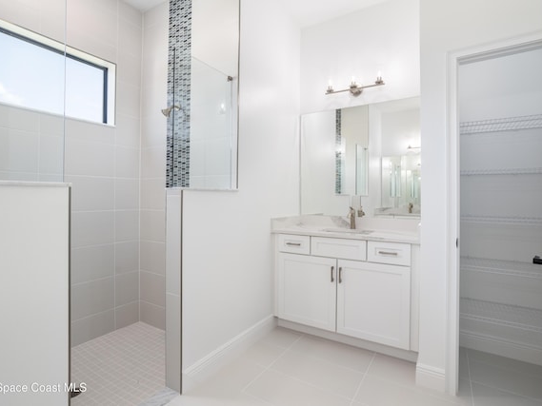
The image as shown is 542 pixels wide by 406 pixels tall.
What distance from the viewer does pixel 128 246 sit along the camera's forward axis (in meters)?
2.75

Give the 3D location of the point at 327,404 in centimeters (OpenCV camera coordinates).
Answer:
(33, 120, 174)

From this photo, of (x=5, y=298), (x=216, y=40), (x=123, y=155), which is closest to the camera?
(x=5, y=298)

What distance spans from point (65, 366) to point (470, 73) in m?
3.36

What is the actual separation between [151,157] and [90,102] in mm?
678

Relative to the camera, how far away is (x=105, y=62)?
2.56m

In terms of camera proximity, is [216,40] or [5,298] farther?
[216,40]

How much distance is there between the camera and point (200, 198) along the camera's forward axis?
6.38ft

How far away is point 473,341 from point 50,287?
302 centimetres

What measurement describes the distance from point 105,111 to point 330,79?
2.21 meters

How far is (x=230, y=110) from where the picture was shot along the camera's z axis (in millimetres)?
2292

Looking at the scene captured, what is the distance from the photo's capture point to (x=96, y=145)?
2.49 metres

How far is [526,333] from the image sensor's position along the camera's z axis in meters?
2.30

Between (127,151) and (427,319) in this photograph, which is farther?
(127,151)

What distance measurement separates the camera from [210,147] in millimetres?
2127

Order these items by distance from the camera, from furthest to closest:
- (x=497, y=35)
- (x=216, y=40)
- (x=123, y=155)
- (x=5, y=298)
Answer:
1. (x=123, y=155)
2. (x=216, y=40)
3. (x=497, y=35)
4. (x=5, y=298)

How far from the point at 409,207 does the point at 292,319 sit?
1475mm

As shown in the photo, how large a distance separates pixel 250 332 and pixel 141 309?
3.88 ft

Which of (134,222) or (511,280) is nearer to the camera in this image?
(511,280)

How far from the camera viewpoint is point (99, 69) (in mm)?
2585

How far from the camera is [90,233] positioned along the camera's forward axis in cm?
244

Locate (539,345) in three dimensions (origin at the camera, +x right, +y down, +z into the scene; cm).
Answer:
(201, 107, 225)

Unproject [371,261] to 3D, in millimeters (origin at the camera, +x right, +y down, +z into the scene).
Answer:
(786, 465, 2325)
